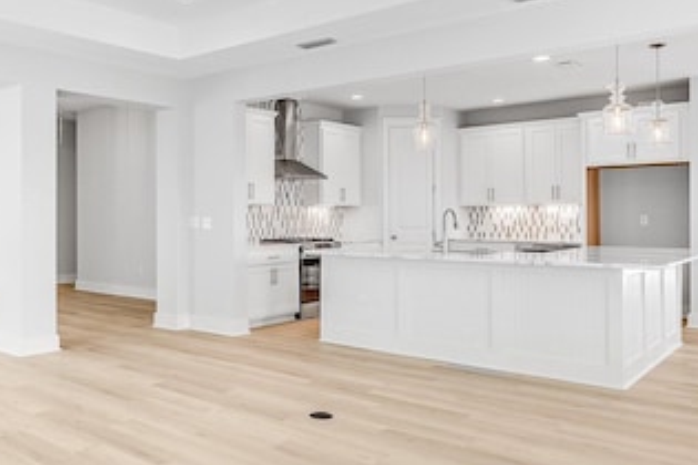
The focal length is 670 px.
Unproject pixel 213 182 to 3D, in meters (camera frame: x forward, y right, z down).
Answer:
(6.96, -1.47, -0.53)

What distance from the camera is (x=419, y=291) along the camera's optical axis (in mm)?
5895

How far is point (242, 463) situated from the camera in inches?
130

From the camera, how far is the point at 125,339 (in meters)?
6.39

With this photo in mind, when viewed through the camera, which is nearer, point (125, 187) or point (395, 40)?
point (395, 40)

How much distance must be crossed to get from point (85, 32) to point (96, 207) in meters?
5.47

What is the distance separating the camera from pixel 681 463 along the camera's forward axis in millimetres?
3620

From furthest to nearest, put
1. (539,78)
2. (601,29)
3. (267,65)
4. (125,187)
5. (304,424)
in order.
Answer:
1. (125,187)
2. (539,78)
3. (267,65)
4. (601,29)
5. (304,424)

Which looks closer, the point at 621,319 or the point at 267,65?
the point at 621,319

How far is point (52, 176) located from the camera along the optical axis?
570 centimetres

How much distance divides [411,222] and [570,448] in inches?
239

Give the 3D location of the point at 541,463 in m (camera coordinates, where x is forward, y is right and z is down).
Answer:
(3.51, 0.92, 1.14)

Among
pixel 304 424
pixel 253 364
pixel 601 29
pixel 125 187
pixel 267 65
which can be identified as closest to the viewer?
pixel 304 424

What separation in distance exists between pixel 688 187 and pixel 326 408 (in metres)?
6.91

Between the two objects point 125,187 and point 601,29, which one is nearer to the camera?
point 601,29

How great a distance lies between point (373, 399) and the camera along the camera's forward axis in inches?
179

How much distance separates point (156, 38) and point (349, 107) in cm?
413

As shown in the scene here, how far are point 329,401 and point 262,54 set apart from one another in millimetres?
3261

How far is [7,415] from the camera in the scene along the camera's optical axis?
12.7 ft

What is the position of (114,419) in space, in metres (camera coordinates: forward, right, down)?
(3.88, -1.43, 1.13)

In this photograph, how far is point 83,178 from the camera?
413 inches

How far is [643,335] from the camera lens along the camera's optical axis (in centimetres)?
562

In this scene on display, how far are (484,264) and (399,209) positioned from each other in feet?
13.9
